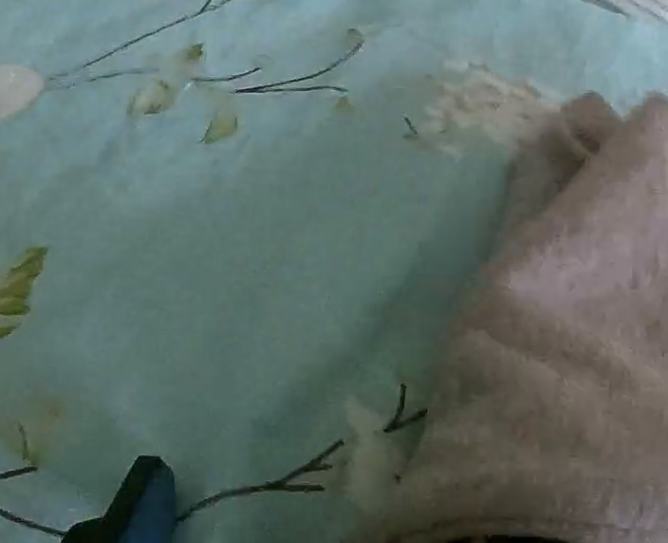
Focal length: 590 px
pixel (110, 199) observed depth - 18.5 centimetres.
straight-line distance pixel (543, 525) to pixel (146, 92) - 21.2 centimetres.
pixel (444, 232) camera range - 19.9 centimetres.
camera depth of pixel (342, 405) - 15.3 centimetres.
pixel (69, 502) distance from pixel (110, 199) - 10.2 centimetres.
camera-nearest of pixel (543, 525) and pixel (69, 502) - Pixel (543, 525).
pixel (523, 297) vs pixel (146, 92) nearer camera - Pixel (523, 297).
estimated 3D distance, pixel (523, 297) to pixel (342, 405) - 5.6 centimetres.
